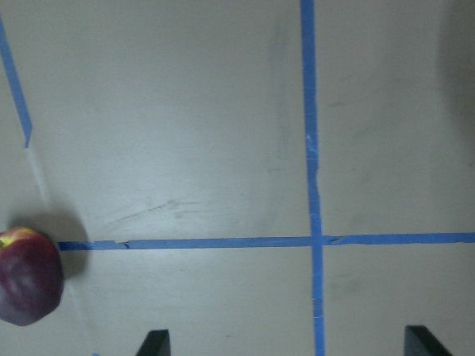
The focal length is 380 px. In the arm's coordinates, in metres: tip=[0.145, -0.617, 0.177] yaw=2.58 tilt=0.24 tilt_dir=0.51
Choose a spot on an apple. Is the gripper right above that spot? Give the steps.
Apple: pixel (26, 264)
Spot straight below the gripper: (294, 199)
Gap right in the picture ≈ -0.223 m
Gap up in the picture ≈ -0.045 m
Picture right, in the arm's axes = (cos(yaw), sin(yaw)) = (cos(2.58), sin(2.58)) = (-0.846, 0.533)
Picture up, in the arm's axes = (-sin(yaw), cos(yaw)) = (-0.533, -0.846)
Move = gap right × picture right + gap up × picture up = -0.223 × (-0.846, 0.533) + (-0.045) × (-0.533, -0.846) = (0.213, -0.081) m
Target = tip + move = (0.145, -0.617) + (0.213, -0.081) = (0.358, -0.698) m
Distance to move = √(0.213² + (-0.081)²) = 0.228 m
Lined up (within 0.02 m)? 0.228 ≥ 0.02, so no
